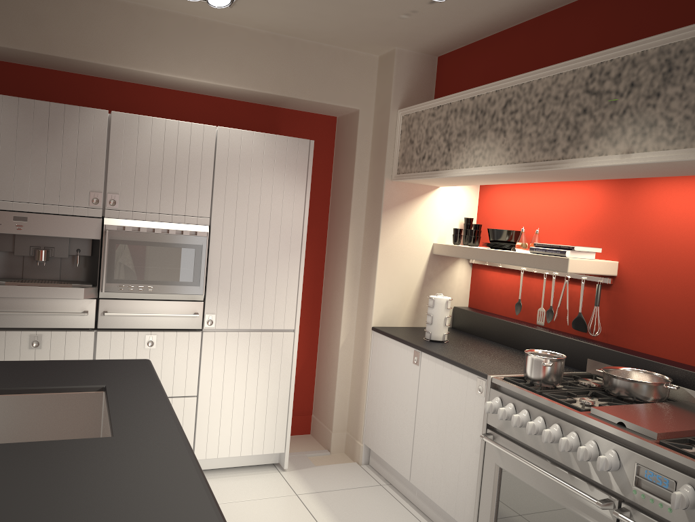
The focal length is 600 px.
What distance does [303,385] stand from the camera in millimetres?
4939

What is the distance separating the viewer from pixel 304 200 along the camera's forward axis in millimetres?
4031

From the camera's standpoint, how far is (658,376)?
116 inches

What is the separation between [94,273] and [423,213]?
2290 mm

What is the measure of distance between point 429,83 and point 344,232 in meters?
1.26

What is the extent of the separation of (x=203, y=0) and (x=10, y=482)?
301cm

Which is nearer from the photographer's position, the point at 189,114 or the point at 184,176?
the point at 184,176

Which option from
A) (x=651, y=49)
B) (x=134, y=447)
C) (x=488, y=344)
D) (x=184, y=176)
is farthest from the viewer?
(x=488, y=344)

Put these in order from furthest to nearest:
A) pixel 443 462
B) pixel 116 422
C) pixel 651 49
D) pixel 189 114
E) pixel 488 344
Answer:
pixel 189 114 > pixel 488 344 > pixel 443 462 > pixel 651 49 > pixel 116 422

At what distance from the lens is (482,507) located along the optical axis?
310cm

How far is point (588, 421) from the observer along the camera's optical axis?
2505mm

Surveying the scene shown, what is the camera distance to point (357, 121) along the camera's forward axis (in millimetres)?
4503

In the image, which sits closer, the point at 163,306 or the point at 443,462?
the point at 443,462

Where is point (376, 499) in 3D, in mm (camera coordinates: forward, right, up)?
(3843, 184, -1542)

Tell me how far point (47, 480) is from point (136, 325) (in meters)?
2.24

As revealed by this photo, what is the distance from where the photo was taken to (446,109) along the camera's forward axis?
3748 millimetres

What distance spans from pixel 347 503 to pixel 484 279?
188 centimetres

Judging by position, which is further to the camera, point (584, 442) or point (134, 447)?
point (584, 442)

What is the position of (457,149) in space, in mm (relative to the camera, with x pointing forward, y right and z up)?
(3621, 660, 650)

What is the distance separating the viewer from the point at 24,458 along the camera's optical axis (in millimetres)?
1599

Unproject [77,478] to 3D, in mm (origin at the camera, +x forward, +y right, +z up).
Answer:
(1506, -677, -553)

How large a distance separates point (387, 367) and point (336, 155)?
175 centimetres

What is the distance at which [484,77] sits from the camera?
12.7 feet
